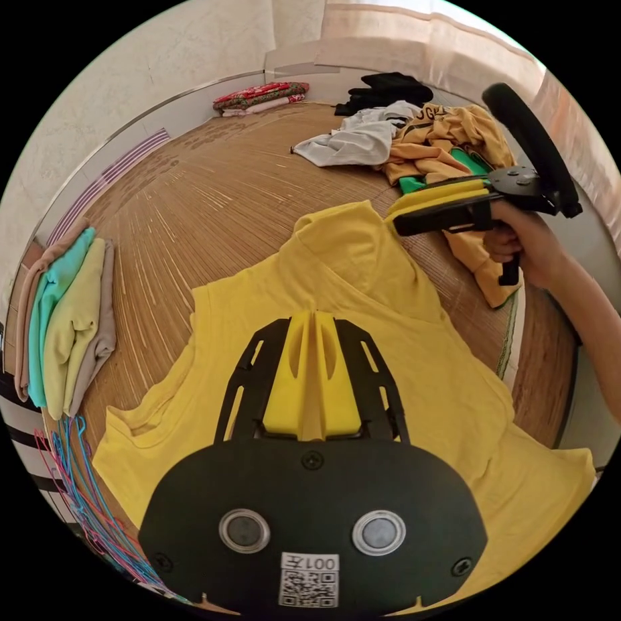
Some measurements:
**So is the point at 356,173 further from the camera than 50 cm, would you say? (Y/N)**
N

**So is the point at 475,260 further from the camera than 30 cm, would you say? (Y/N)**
N

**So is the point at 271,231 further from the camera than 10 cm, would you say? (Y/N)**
Y

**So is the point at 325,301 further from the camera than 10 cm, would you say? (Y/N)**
Y

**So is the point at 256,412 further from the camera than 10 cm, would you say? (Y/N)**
N

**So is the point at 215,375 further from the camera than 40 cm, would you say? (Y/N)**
N

